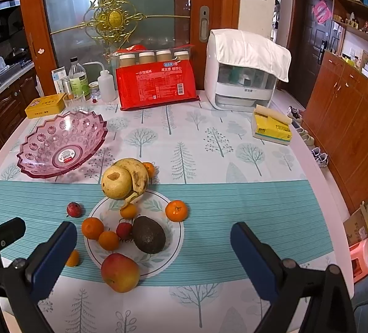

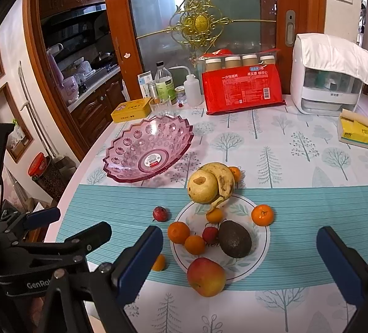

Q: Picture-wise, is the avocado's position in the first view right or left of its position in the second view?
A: Left
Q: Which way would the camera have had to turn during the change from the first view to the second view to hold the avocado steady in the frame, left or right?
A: Right
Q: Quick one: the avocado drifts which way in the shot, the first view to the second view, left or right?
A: Right
